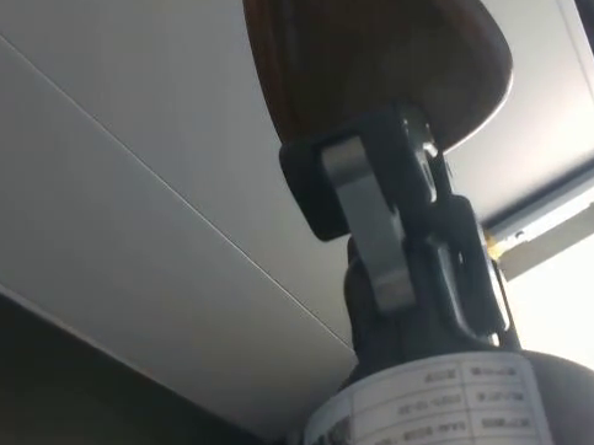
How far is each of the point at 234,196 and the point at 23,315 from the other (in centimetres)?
59.9

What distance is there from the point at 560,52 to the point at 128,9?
841 millimetres

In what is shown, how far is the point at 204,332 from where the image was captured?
6.111 ft

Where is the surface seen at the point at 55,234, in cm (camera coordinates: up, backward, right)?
(-2.4, -149.4, -47.6)

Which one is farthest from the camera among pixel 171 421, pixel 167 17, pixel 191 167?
pixel 171 421

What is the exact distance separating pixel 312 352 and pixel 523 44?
3.268 feet

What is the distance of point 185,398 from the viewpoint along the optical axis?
213.4 cm

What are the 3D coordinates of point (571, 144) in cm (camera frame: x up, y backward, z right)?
(18.0, -172.5, 63.2)

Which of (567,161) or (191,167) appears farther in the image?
(567,161)

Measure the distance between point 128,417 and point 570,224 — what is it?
4.199ft

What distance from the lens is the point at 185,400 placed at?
2.163 m

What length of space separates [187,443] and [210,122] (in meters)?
1.110

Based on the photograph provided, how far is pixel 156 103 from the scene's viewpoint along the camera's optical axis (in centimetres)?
129.9

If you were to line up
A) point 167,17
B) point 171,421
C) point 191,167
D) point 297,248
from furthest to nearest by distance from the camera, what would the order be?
point 171,421 > point 297,248 > point 191,167 > point 167,17

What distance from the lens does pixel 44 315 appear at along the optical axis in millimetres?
1688

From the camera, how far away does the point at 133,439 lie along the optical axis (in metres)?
1.914

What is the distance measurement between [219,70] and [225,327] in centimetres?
78.7

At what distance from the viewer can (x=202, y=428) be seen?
2182 mm

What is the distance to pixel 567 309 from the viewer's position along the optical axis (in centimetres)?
203.7

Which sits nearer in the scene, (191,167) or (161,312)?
(191,167)

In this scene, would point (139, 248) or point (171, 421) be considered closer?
point (139, 248)

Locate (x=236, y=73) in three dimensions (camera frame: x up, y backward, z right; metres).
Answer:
(0.254, -1.282, -0.102)

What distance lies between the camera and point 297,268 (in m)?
1.733
